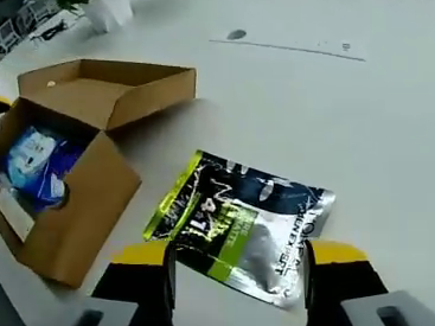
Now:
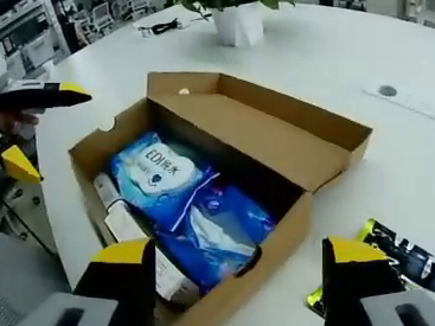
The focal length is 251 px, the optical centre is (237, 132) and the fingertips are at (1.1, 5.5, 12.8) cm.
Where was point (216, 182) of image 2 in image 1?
[65, 149]
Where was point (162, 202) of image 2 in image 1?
[33, 176]
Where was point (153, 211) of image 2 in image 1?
[28, 186]
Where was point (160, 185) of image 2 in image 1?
[32, 164]
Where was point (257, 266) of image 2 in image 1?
[72, 199]
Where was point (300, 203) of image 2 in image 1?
[96, 142]
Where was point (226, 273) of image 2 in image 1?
[50, 209]
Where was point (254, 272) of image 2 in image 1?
[74, 205]
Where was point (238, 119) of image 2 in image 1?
[85, 93]
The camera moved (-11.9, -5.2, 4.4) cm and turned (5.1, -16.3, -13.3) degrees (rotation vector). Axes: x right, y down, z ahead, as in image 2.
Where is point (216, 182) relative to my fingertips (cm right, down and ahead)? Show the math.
Same point in image 1: (65, 149)
Lens distortion: too large to triangulate
Estimated depth ~ 27.9 cm
Right of the camera ~ -2.4 cm
Down from the camera ~ 5.7 cm
From the fingertips = (right, down, depth) - fingertips = (-2.4, 5.7, 27.9) - (1.1, 5.5, 12.8) = (-3.5, 0.2, 15.1) cm
If I closed now, would that point be between the fingertips? no
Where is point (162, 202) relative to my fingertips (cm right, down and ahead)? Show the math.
Same point in image 1: (33, 176)
Lens distortion: too large to triangulate
Estimated depth ~ 27.5 cm
Right of the camera ~ -8.7 cm
Down from the camera ~ 8.1 cm
From the fingertips = (right, down, depth) - fingertips = (-8.7, 8.1, 27.5) - (1.1, 5.5, 12.8) = (-9.8, 2.6, 14.7) cm
If I closed now, would that point be between the fingertips? no
